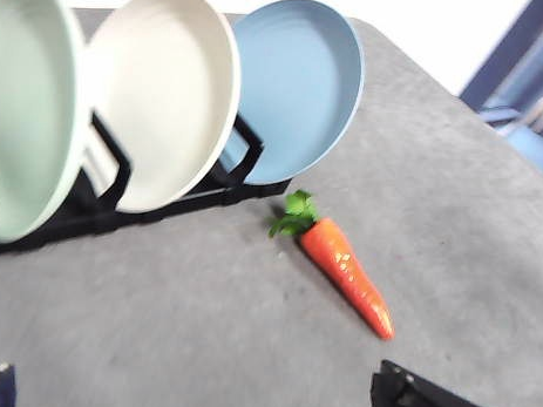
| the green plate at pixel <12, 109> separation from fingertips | 38.9 cm |
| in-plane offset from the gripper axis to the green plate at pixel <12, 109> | left: 15.6 cm; up: 4.3 cm |
